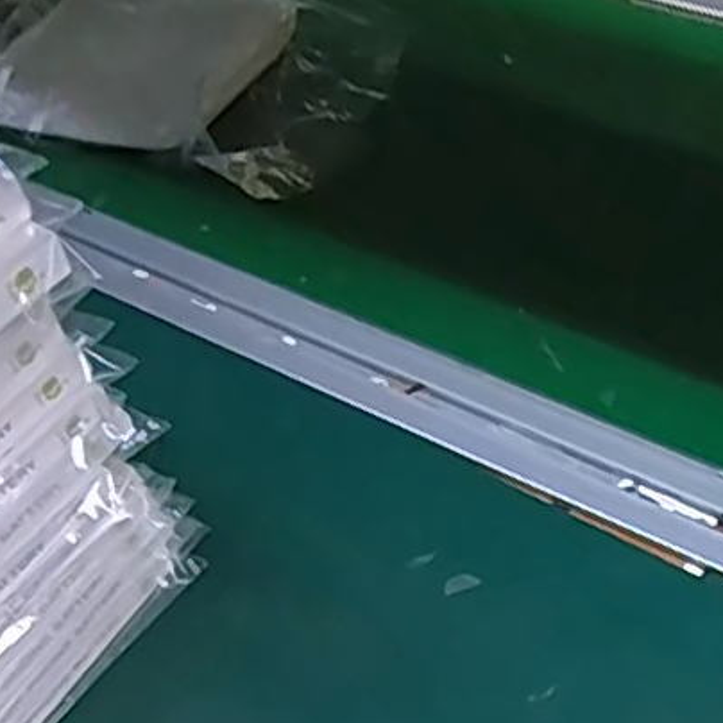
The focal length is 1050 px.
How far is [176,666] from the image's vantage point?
14.03 inches

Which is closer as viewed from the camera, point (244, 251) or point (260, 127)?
point (244, 251)

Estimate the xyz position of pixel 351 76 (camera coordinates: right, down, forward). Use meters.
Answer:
(-0.004, -0.154, 0.603)

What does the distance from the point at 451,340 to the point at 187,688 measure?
19.5cm

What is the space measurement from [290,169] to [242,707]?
11.44 inches

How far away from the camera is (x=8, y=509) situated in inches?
11.57

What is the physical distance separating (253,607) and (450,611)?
0.070m

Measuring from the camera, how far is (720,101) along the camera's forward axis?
1.865 ft

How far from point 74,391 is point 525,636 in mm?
171

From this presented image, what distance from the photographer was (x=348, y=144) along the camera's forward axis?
1.859 ft

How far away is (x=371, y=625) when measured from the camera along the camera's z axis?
0.362 m

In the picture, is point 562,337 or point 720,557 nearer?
point 720,557

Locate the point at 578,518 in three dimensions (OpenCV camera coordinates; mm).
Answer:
(83, 59, 390)

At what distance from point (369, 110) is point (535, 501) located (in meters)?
0.271

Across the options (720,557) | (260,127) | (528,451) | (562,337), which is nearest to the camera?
(720,557)

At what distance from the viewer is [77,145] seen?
0.574 metres

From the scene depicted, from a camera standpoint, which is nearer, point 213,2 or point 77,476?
point 77,476

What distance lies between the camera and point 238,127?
577 millimetres

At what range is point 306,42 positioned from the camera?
0.629m

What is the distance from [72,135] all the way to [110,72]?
52mm

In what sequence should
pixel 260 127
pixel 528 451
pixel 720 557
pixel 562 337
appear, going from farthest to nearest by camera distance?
pixel 260 127
pixel 562 337
pixel 528 451
pixel 720 557

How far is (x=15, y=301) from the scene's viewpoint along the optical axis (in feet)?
0.860

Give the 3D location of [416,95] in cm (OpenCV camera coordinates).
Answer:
(3.0, -13.9, 58.0)
